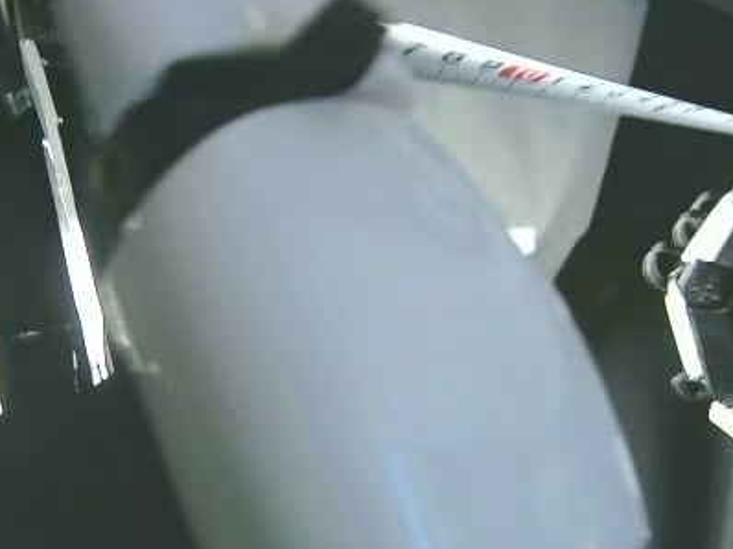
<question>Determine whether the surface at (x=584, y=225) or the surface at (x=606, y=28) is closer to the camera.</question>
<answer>the surface at (x=606, y=28)</answer>
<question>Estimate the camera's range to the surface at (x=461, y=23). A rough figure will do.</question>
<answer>39cm</answer>
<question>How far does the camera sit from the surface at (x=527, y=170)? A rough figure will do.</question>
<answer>48cm</answer>
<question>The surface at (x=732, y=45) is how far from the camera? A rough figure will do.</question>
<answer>51cm</answer>
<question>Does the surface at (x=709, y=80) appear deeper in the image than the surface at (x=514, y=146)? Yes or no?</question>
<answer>yes</answer>
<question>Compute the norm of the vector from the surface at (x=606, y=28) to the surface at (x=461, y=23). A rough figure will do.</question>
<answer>14cm</answer>
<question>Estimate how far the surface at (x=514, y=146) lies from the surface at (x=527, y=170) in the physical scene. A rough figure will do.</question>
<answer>3cm</answer>
